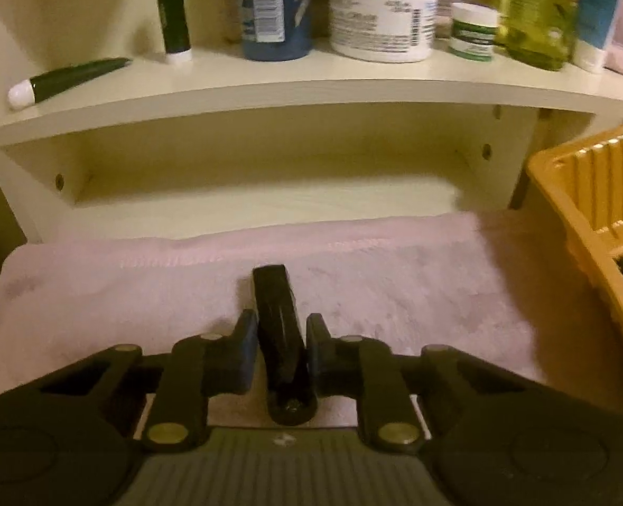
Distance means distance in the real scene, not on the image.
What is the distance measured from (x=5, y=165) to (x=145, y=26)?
13.0cm

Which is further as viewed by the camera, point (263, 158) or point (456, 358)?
point (263, 158)

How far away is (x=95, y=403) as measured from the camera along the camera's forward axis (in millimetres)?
64

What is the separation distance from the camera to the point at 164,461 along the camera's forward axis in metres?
0.053

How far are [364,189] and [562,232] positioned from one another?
0.148 metres

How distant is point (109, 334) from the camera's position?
0.176m

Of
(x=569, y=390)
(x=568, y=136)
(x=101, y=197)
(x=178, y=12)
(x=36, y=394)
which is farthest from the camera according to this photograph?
(x=101, y=197)

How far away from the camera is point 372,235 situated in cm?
23.1

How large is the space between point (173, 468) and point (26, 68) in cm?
25.9

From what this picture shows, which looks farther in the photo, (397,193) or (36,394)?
(397,193)

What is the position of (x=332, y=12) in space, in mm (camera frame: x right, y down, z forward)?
(13, -132, 188)

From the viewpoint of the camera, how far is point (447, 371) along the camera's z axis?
0.083 m

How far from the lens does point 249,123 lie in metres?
0.278

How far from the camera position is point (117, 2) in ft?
0.652

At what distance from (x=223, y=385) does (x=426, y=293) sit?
5.36 inches

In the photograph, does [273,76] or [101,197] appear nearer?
[273,76]

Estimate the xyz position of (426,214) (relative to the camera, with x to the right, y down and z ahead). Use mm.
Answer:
(78, -26, 258)

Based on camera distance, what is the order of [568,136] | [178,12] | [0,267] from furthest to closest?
[0,267]
[568,136]
[178,12]

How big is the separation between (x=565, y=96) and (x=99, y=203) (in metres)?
0.332

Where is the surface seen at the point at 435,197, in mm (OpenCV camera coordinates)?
(90, -39, 271)

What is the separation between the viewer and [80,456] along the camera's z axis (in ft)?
0.161

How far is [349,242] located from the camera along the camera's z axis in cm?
22.7

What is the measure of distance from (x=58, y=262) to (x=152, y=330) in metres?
0.090
